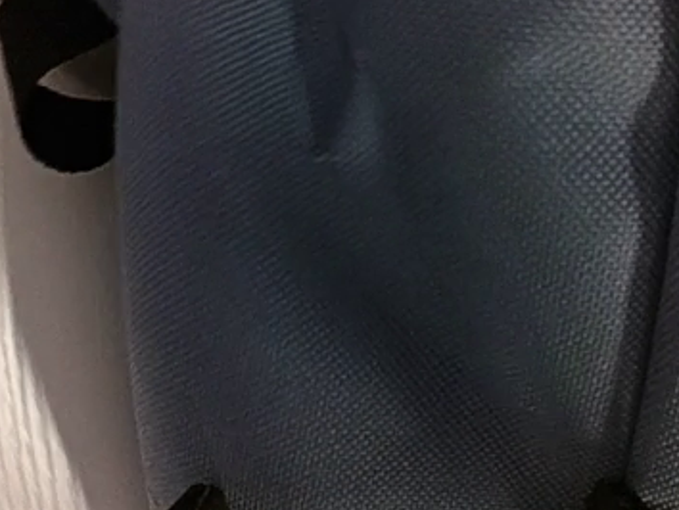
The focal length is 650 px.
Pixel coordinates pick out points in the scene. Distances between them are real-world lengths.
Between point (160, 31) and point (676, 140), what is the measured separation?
0.075 meters

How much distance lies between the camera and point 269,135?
0.314 feet

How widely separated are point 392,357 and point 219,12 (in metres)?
0.058

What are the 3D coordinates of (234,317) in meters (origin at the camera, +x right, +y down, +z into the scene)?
(-0.016, 0.010, 0.100)

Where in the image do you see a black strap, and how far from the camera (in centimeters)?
[60, 131], 13.0 centimeters

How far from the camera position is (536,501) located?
3.77 inches

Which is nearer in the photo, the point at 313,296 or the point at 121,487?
the point at 313,296

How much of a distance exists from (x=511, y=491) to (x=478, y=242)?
4.1 centimetres

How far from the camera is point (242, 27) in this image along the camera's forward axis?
0.300ft

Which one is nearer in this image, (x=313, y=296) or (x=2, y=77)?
(x=313, y=296)

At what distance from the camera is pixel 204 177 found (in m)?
0.096

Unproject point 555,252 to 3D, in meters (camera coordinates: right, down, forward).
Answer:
(0.029, 0.000, 0.084)

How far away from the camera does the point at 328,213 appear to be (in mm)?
98

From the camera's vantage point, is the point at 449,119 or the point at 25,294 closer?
the point at 449,119

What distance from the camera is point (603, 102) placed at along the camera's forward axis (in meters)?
0.075

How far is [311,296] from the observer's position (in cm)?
10.0

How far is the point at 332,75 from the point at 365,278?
0.101ft

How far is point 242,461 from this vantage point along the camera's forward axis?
0.104 meters
